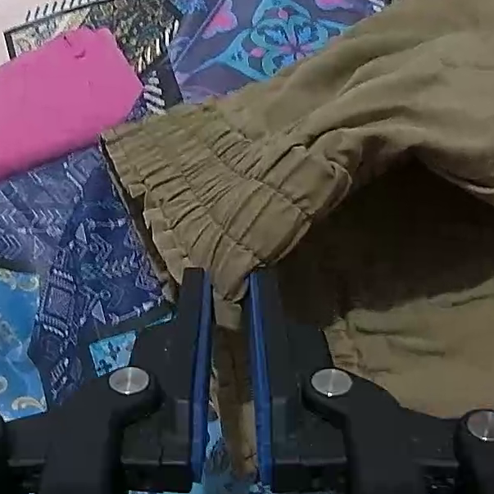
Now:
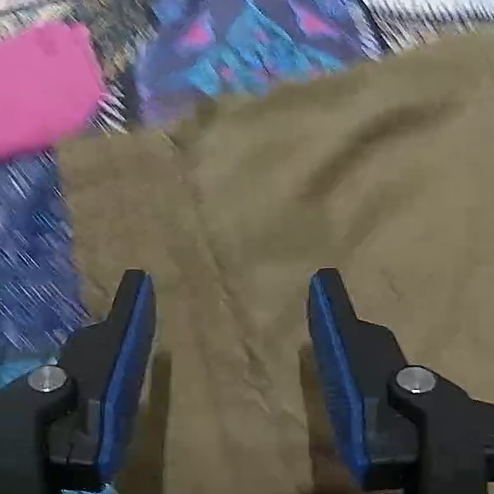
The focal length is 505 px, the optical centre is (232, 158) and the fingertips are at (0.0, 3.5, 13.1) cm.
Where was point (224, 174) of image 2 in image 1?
[276, 135]
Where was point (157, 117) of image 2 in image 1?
[199, 98]
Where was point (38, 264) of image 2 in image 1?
[113, 245]
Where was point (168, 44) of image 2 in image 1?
[195, 33]
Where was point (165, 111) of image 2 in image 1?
[204, 92]
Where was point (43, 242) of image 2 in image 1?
[112, 225]
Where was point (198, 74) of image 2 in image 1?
[230, 56]
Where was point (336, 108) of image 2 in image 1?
[365, 67]
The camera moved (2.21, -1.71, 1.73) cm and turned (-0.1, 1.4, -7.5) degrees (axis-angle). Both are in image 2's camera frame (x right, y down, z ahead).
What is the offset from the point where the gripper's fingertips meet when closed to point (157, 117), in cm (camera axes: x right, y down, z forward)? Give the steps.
Same point in image 1: (199, 98)
Lens distortion: small
Corrected for the turn = (199, 98) rotated by (0.1, -1.4, 7.5) degrees = (195, 92)
Parallax in x = 195 - 157 = 38 px
Pixels from centre = 195 - 232 = -37 px
Depth = (focal length * move right - pixels from centre * move ahead) / parallax = (505 * 2.21 - (-37) * 1.73) / 38 = (1116.05 - (-64.01)) / 38 = 1180.06 / 38 = 31.1 cm
Right of the camera = (x - centre x) * depth / focal length = (157 - 232) * 31.1 / 505 = -4.6 cm
Down from the camera = (y - centre y) * depth / focal length = (117 - 158) * 31.1 / 505 = -2.5 cm
From the fingertips = (right, down, depth) - fingertips = (-4.6, -2.5, 31.1) - (0.0, 3.5, 13.1) = (-4.6, -6.0, 18.0) cm
Between the fingers? no
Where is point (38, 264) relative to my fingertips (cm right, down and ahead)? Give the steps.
Same point in image 1: (113, 245)
Lens distortion: too large to triangulate
Estimated depth ≈ 22.6 cm
Right of the camera ≈ -9.3 cm
Down from the camera ≈ 5.1 cm
From the fingertips = (right, down, depth) - fingertips = (-9.3, 5.1, 22.6) - (0.0, 3.5, 13.1) = (-9.3, 1.6, 9.5) cm
Between the fingers? no
